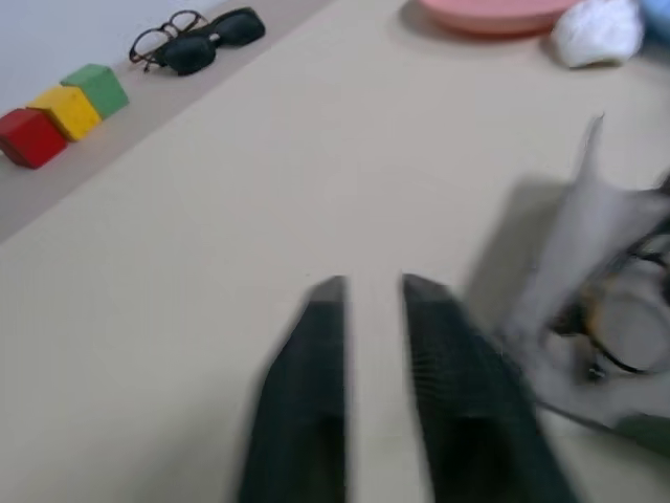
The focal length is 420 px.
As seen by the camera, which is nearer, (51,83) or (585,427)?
(585,427)

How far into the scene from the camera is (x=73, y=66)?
49.9cm

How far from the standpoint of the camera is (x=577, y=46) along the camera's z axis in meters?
0.336

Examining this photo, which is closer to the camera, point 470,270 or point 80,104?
point 470,270

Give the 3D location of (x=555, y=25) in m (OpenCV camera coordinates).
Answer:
(0.206, -0.213, 0.383)

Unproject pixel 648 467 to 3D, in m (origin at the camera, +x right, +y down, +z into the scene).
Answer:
(0.119, 0.082, 0.155)

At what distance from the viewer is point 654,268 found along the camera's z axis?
20.6cm

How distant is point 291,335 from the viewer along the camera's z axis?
0.074 metres

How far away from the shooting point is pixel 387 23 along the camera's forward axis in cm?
46.3

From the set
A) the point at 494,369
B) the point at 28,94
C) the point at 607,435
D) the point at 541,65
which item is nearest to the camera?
the point at 494,369

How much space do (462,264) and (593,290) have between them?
6.5 cm

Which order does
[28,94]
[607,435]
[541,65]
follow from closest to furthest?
[607,435], [541,65], [28,94]

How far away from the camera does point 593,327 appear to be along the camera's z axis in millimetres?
194

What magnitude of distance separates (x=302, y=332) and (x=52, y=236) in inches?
12.95

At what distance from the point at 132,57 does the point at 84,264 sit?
0.345 meters

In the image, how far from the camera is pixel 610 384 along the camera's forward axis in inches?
6.99

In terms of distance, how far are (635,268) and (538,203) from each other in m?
0.062

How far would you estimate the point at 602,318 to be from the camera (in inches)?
7.74

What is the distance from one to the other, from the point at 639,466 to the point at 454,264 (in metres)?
0.114

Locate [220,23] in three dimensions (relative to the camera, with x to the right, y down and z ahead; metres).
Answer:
(-0.141, -0.281, 0.504)

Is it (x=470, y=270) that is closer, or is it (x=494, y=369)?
(x=494, y=369)

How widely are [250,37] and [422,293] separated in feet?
1.709

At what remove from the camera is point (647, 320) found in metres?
0.192
